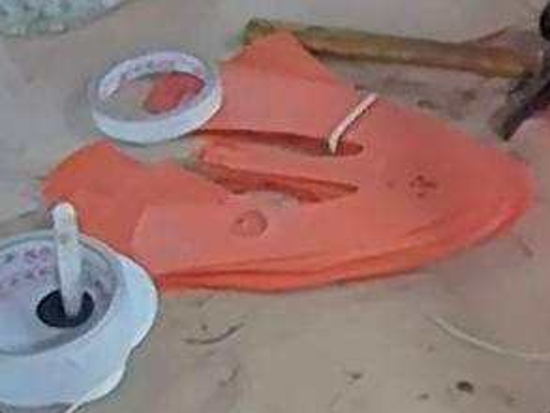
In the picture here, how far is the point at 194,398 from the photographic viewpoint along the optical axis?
24.62 inches

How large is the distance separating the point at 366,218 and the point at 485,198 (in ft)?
0.234

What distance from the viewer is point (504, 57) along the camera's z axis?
0.853 metres

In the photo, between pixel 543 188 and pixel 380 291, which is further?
pixel 543 188

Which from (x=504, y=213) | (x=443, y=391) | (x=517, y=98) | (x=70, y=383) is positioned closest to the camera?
(x=70, y=383)

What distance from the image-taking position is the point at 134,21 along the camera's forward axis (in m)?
0.901

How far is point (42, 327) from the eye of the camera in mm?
610

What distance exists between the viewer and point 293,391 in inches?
24.78

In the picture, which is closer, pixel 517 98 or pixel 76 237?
pixel 76 237

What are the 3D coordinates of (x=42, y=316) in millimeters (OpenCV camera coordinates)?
(-118, 56, 603)

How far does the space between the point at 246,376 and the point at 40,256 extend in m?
0.127

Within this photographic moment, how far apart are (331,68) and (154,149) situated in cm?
15.4

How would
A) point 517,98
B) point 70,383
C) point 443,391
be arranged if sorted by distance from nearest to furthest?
point 70,383, point 443,391, point 517,98

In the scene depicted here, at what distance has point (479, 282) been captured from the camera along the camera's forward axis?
26.81 inches

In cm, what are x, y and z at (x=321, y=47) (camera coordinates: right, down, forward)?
(3.3, -11.2, 86.5)

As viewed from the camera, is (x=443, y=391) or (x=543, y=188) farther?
(x=543, y=188)

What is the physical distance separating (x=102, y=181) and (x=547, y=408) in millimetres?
309

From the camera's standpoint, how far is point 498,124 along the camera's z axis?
806 millimetres

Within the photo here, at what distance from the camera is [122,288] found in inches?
22.86

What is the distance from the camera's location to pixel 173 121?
2.609 feet

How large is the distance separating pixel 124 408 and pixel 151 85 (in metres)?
0.297

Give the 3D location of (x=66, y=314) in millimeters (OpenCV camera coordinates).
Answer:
(-106, 55, 606)

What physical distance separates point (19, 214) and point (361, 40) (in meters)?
0.282
